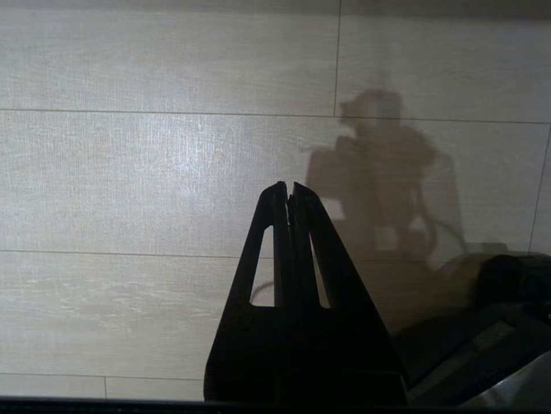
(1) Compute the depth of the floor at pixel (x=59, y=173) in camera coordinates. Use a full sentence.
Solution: The floor at pixel (x=59, y=173) sits 49.7 cm from the camera.
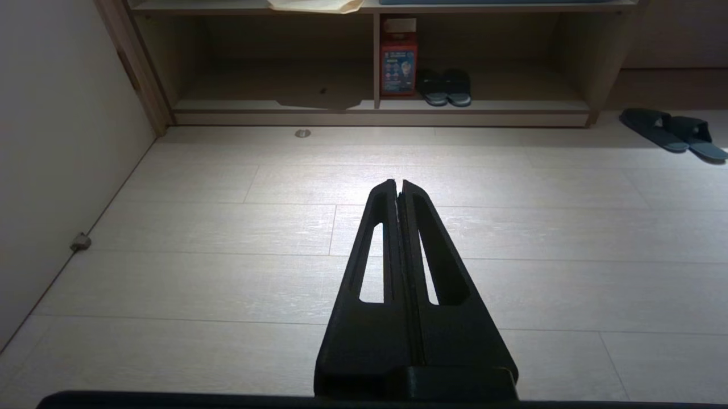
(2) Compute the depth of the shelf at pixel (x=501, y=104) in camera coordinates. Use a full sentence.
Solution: The shelf at pixel (x=501, y=104) sits 139.2 cm from the camera.
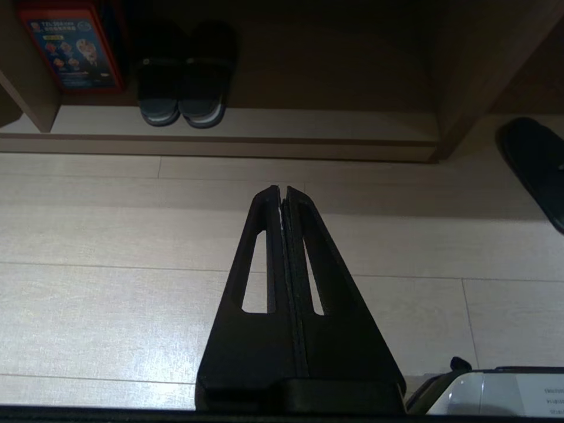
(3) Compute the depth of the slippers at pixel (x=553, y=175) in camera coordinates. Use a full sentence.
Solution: The slippers at pixel (x=553, y=175) sits 81.9 cm from the camera.
